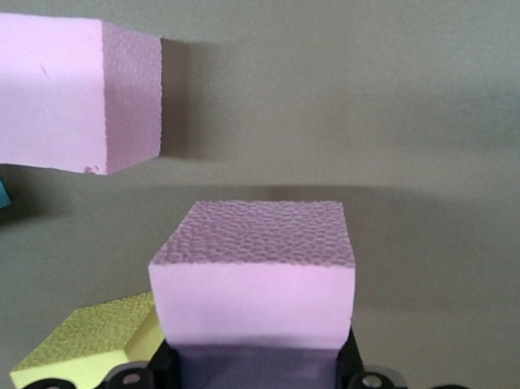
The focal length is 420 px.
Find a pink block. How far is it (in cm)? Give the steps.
Position in the image: (57, 93)
Endpoints: (43, 165), (56, 18)
Size in pixels = √((56 - 43)² + (165 - 18)²) = 148 px
Real size ≈ 5.8 cm
Depth = focal length × real size / size in pixels = 420 × 5.8 / 148 = 16.5 cm
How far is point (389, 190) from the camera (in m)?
0.226
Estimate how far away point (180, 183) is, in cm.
23.3
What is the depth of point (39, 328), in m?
0.262
